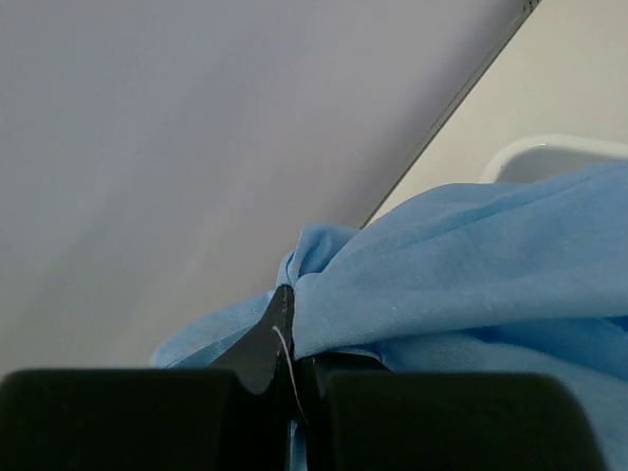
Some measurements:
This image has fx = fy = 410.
Report the depth value at pixel (291,12).

356 mm

Okay, pixel (163,188) versus pixel (314,202): which one's closer to the camera?

Pixel (163,188)

depth of pixel (436,38)

510 mm

What's the camera depth reading for pixel (609,101)?

476 mm

